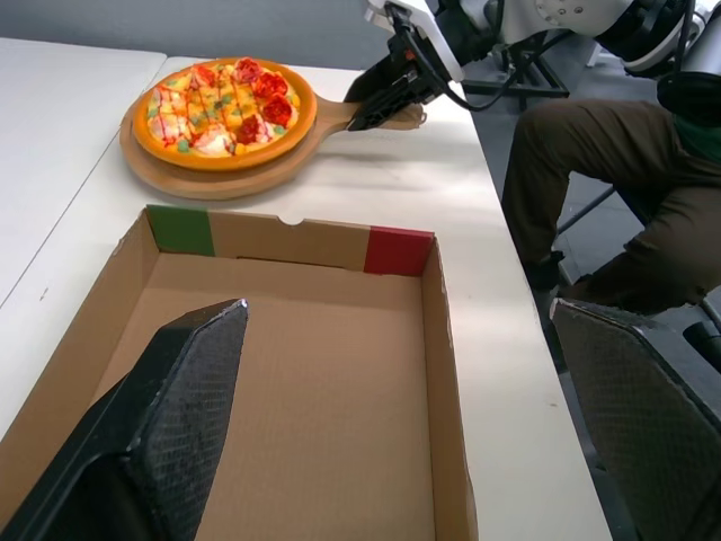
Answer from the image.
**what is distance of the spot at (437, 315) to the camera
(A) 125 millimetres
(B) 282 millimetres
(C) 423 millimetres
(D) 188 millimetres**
(B)

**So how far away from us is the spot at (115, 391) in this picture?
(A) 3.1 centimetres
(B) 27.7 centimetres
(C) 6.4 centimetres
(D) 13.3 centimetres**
(C)

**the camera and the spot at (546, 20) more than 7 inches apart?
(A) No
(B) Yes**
(B)

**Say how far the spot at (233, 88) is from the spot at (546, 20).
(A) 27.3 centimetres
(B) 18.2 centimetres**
(A)

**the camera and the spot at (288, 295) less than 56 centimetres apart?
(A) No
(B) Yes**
(B)

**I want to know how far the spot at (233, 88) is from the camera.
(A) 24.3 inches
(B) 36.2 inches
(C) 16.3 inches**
(C)

